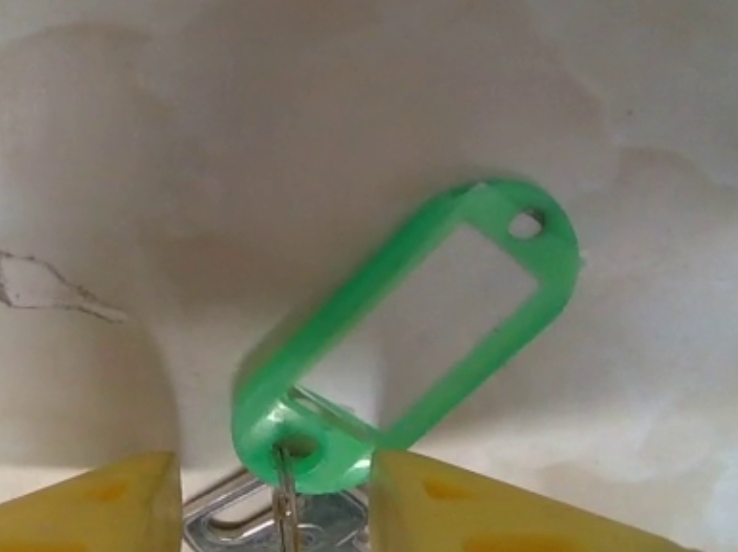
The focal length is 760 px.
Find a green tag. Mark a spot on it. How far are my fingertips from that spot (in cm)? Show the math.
Where the fingertips would meet: at (277, 488), depth ≈ 9.3 cm
Green tag: at (330, 439), depth ≈ 9.6 cm
Ahead = object depth − fingertip depth = 9.6 − 9.3 = 0.3 cm
Right of the fingertips ≈ 0.7 cm
Down from the fingertips ≈ -0.5 cm
Total distance = √(ahead² + right² + down²) = √(0.3² + 0.7² + (-0.5)²) = 0.9 cm
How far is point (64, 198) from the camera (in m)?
0.077
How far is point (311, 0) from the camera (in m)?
0.069
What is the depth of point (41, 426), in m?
0.093
